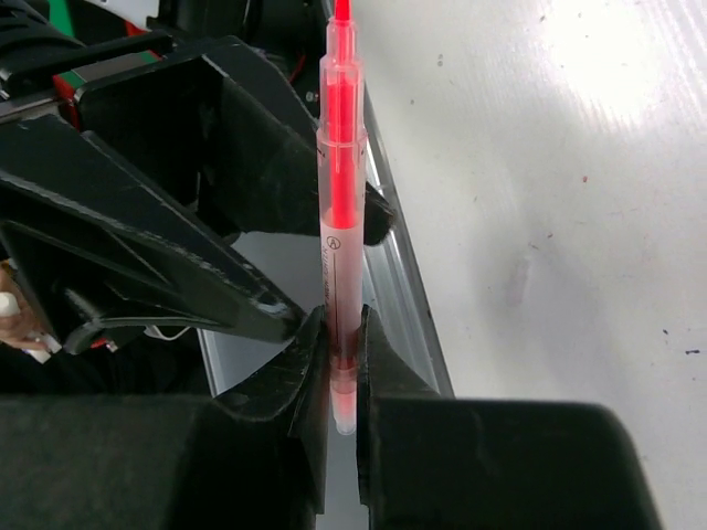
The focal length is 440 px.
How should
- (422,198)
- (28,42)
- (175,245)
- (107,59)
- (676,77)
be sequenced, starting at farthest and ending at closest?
(422,198) → (676,77) → (28,42) → (107,59) → (175,245)

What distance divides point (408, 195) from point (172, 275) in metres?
0.302

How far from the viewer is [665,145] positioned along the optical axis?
236 mm

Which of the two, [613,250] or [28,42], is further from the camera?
[613,250]

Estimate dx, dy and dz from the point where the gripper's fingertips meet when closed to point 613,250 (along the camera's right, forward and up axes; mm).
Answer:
(159, 114, 26)

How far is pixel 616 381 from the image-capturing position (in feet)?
0.887

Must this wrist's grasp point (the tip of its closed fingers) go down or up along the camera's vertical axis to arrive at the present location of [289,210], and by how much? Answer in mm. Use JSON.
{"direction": "up", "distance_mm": 36}

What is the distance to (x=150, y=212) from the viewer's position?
9.6 centimetres

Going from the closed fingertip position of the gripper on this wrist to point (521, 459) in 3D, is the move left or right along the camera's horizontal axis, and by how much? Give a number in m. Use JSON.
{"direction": "right", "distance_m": 0.017}

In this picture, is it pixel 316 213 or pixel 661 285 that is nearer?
pixel 316 213

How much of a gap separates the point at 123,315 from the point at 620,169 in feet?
0.875

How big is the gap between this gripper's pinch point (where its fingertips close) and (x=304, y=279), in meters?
0.382

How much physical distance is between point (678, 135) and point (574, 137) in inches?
2.18

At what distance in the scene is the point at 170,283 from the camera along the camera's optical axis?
0.106 meters

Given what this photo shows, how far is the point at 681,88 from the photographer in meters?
0.228

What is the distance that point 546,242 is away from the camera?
294mm

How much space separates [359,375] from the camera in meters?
0.088

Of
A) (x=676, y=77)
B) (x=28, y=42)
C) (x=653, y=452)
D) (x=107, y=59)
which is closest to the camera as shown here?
(x=107, y=59)

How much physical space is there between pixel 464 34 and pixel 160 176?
0.865ft

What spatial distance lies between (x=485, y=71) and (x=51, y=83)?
10.93 inches

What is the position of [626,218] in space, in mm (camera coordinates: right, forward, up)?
(157, 255, 27)

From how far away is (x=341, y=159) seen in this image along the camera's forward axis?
0.269 ft

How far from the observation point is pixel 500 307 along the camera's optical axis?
32.7 centimetres

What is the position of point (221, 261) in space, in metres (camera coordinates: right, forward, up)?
(-0.030, 0.094, 0.000)

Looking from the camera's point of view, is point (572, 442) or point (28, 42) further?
point (28, 42)

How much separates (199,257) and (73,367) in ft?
3.726

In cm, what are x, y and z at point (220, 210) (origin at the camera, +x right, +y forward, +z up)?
(-5.7, 17.4, 2.1)
